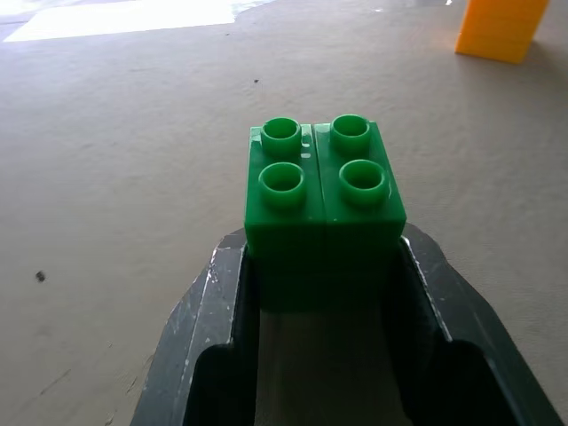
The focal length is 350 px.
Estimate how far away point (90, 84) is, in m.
0.196
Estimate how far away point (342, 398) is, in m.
0.076
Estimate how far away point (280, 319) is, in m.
0.087
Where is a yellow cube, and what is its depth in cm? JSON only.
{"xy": [497, 29], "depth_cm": 17.1}
